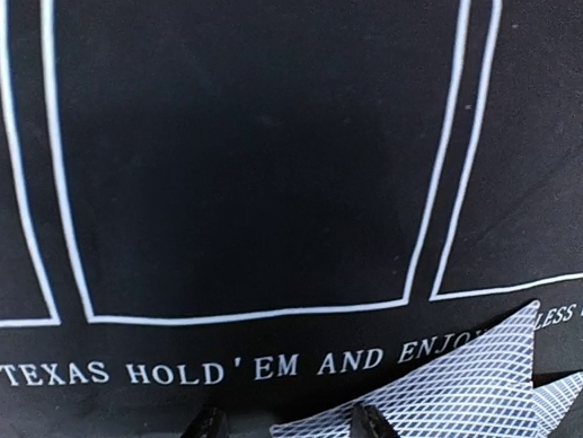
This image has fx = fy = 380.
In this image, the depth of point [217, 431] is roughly 0.08 meters.
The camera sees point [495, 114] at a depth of 0.07 meters.
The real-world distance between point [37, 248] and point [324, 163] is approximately 0.05 meters.
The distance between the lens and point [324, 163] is 0.06 meters.
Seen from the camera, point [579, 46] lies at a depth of 0.06 meters.
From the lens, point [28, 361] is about 0.07 meters away.
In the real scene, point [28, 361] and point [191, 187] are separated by 0.06 meters, point to point.
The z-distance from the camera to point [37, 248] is 0.06 meters.
